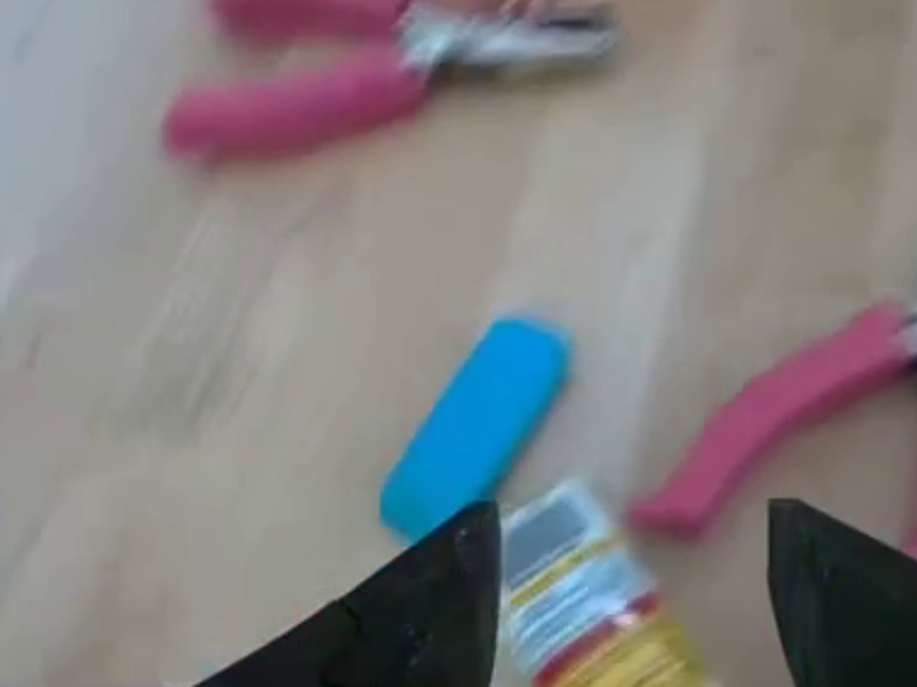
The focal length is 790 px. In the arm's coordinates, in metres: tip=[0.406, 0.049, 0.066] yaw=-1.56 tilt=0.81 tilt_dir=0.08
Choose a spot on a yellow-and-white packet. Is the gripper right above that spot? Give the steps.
Yellow-and-white packet: pixel (627, 671)
Going straight down, the gripper lands at: (627, 594)
Offset right in the picture ≈ -0.001 m
Offset up in the picture ≈ -0.014 m
Picture right, in the arm's axes = (cos(yaw), sin(yaw)) = (cos(-1.56), sin(-1.56)) = (0.011, -1.000)
Picture up, in the arm's axes = (-sin(yaw), cos(yaw)) = (1.000, 0.011)
Move = offset right * picture right + offset up * picture up = -0.001 * (0.011, -1.000) + (-0.014) * (1.000, 0.011) = (-0.014, 0.001) m
Goal = tip + move = (0.406, 0.049) + (-0.014, 0.001) = (0.392, 0.050) m
Distance to move = sqrt((-0.014)^2 + 0.001^2) = 0.014 m
Lined up (within 0.02 m)? 0.014 < 0.02, so yes
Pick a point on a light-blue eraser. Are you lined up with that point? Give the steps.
Light-blue eraser: pixel (477, 419)
Going straight down, the gripper lands at: (627, 594)
Offset right in the picture ≈ -0.032 m
Offset up in the picture ≈ 0.040 m
Picture right, in the arm's axes = (cos(yaw), sin(yaw)) = (cos(-1.56), sin(-1.56)) = (0.011, -1.000)
Picture up, in the arm's axes = (-sin(yaw), cos(yaw)) = (1.000, 0.011)
Move = offset right * picture right + offset up * picture up = -0.032 * (0.011, -1.000) + 0.040 * (1.000, 0.011) = (0.040, 0.032) m
Goal = tip + move = (0.406, 0.049) + (0.040, 0.032) = (0.446, 0.081) m
Distance to move = sqrt(0.040^2 + 0.032^2) = 0.051 m
Lined up (within 0.02 m)? 0.051 >= 0.02, so no
